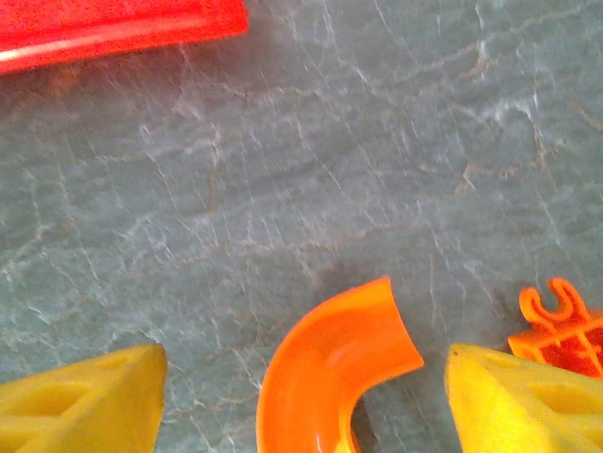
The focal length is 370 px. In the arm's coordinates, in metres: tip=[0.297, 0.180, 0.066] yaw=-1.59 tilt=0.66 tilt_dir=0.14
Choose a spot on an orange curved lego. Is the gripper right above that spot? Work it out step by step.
Orange curved lego: at (350, 344)
Spot straight below the gripper: (319, 344)
Error right in the picture ≈ 0.011 m
Error up in the picture ≈ -0.001 m
Picture right, in the arm's axes = (cos(yaw), sin(yaw)) = (cos(-1.59), sin(-1.59)) = (-0.019, -1.000)
Picture up, in the arm's axes = (-sin(yaw), cos(yaw)) = (1.000, -0.019)
Move = error right × picture right + error up × picture up = 0.011 × (-0.019, -1.000) + (-0.001) × (1.000, -0.019) = (-0.001, -0.011) m
New position = tip + move = (0.297, 0.180) + (-0.001, -0.011) = (0.296, 0.169) m
Distance to move = √((-0.001)² + (-0.011)²) = 0.011 m
Lined up (within 0.02 m)? 0.011 < 0.02, so yes
